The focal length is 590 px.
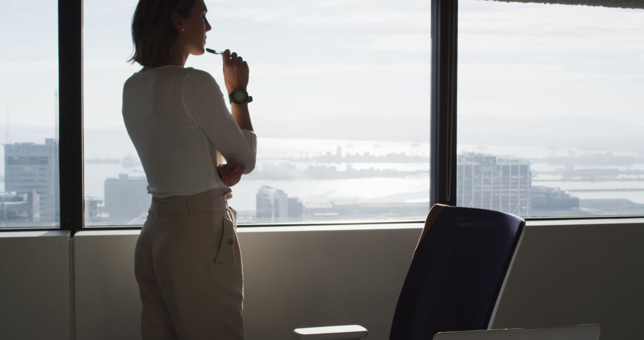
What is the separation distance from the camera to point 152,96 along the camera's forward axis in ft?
6.10

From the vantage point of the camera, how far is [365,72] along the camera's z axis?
3.01 metres

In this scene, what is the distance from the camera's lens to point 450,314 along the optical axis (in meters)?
1.80

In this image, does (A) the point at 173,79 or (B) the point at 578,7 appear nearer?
(A) the point at 173,79

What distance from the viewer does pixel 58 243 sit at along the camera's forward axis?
8.52 feet

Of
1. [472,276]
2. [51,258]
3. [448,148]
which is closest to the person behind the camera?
[472,276]

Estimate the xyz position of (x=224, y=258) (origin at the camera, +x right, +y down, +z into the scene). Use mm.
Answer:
(-315, 285, 1923)

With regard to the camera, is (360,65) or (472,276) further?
(360,65)

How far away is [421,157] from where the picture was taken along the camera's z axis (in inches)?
122

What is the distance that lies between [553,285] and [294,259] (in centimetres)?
137

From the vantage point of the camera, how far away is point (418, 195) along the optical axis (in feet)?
10.2

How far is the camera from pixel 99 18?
276 centimetres

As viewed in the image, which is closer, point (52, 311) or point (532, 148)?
point (52, 311)

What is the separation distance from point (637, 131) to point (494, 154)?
2.97 feet

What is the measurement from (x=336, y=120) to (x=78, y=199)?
4.21 ft

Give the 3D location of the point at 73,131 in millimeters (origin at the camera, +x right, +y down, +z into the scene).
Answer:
(-1135, -177, 2722)

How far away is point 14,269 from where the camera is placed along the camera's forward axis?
258 centimetres

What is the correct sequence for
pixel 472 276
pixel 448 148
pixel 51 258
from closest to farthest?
1. pixel 472 276
2. pixel 51 258
3. pixel 448 148

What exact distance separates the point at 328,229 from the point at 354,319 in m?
0.47

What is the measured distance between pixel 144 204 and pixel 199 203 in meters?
0.98

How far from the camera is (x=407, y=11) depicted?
10.1 ft

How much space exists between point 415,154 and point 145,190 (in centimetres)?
136

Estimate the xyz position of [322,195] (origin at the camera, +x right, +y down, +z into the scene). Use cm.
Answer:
(0, 13, 298)
